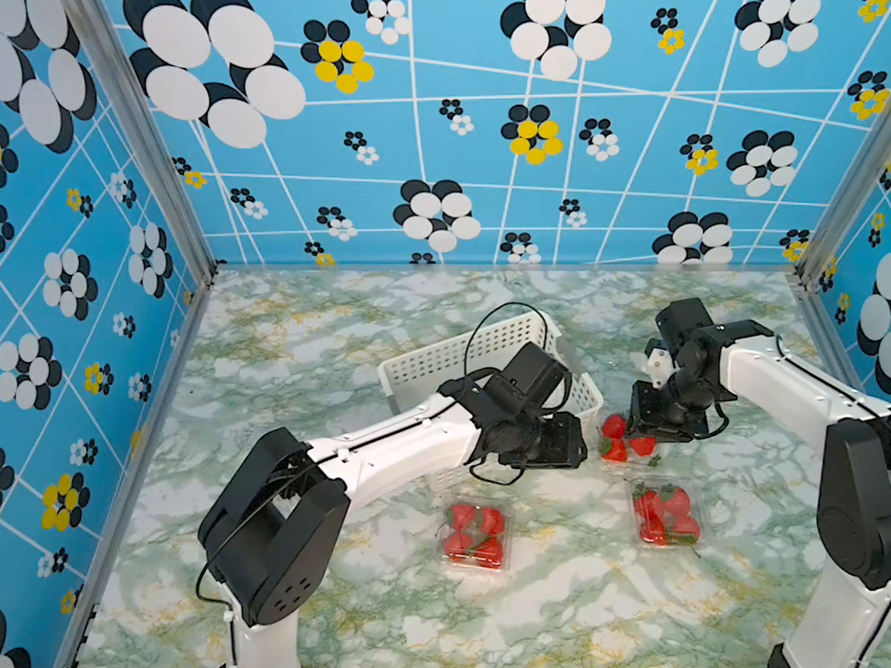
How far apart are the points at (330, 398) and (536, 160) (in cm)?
53.7
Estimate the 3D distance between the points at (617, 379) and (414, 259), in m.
0.468
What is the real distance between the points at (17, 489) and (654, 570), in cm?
82.0
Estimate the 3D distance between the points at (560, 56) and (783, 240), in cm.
59.9
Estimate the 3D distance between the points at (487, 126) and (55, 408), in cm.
75.3
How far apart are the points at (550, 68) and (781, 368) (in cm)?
58.4
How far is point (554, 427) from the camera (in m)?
0.787
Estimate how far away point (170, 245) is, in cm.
115.5
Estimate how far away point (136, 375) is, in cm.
104.2
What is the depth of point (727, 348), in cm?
67.8
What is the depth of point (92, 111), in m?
0.918
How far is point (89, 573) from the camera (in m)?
0.915
